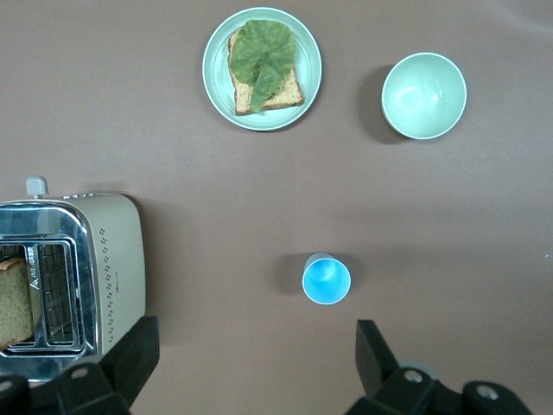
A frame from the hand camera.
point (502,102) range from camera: 0.58 metres
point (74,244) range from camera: 0.44 metres
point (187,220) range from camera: 0.61 metres
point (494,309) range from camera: 0.63 metres
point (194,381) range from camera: 0.65 metres
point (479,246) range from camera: 0.61 metres
